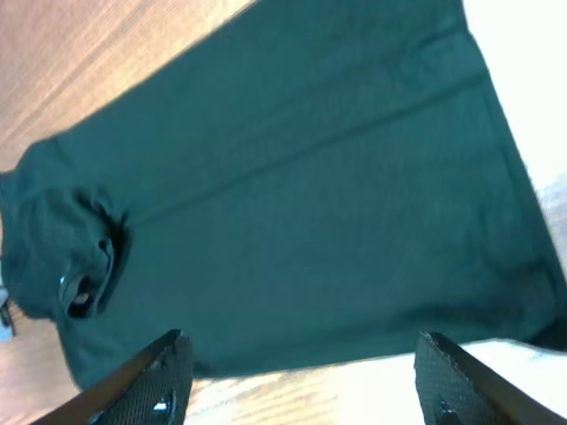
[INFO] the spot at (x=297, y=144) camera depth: 32.5 cm
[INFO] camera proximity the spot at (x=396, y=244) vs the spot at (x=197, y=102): The spot at (x=396, y=244)
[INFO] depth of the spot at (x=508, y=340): 25.9 cm
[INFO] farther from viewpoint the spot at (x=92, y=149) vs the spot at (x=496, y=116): The spot at (x=92, y=149)
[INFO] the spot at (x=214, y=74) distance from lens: 35.7 cm
